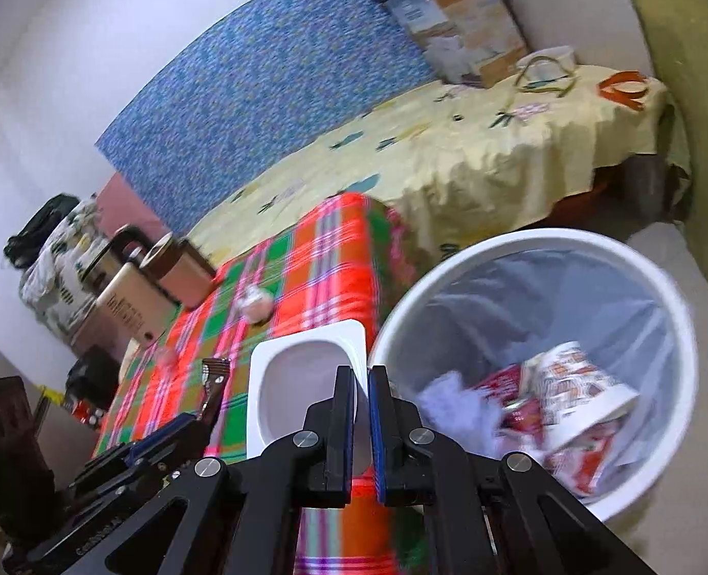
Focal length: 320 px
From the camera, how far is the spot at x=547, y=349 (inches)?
10.8 inches

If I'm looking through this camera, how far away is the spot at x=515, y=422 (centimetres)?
21.8 centimetres

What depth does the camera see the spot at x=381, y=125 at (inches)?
43.4 inches

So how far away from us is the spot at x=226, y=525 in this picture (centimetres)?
5.3 centimetres

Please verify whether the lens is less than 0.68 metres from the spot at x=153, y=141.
no

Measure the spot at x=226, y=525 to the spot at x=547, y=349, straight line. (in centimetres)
31.8 centimetres

